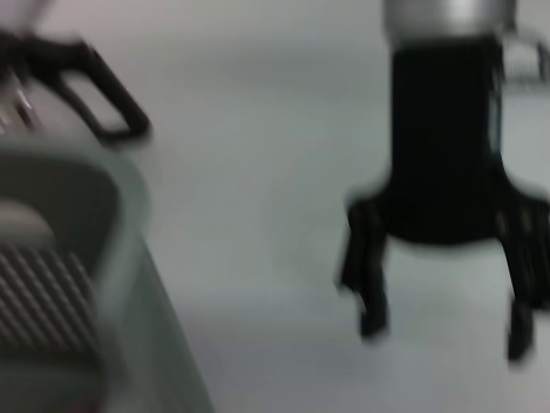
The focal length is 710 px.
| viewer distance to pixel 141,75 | 64 cm |
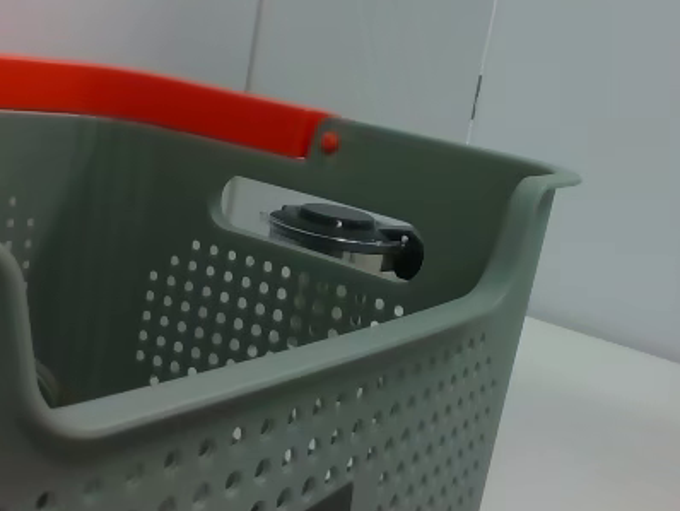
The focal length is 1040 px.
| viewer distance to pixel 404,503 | 31 cm |
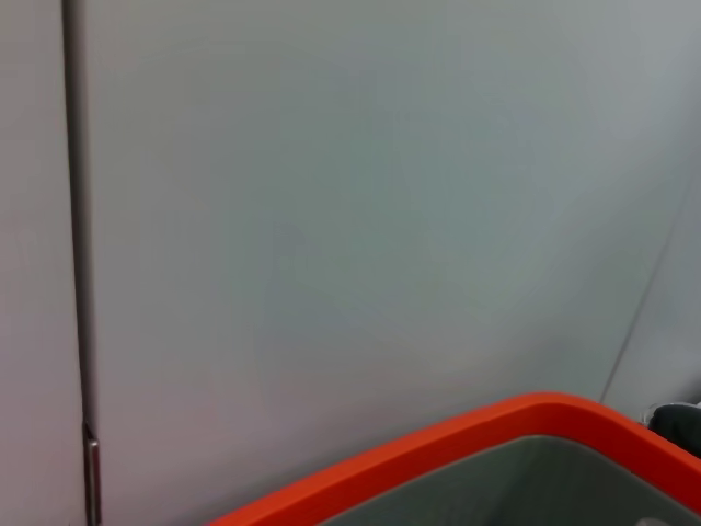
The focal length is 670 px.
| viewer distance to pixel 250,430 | 30 cm |
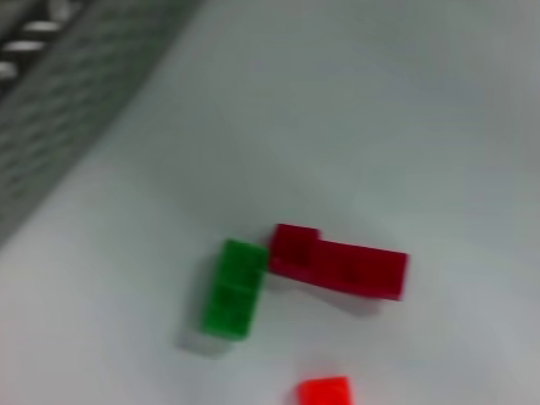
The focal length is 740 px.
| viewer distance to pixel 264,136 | 28 cm |
